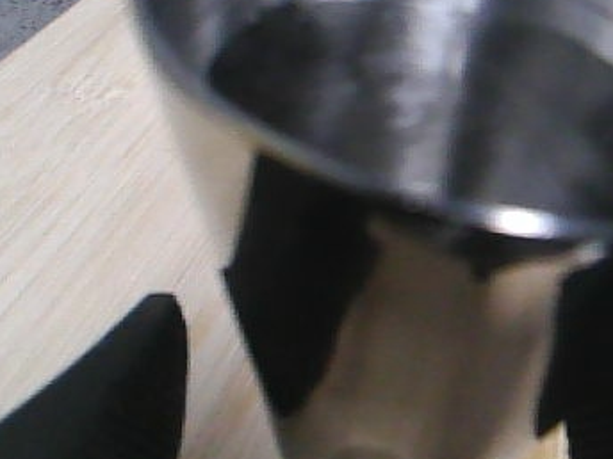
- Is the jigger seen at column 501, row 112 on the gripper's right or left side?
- Right.
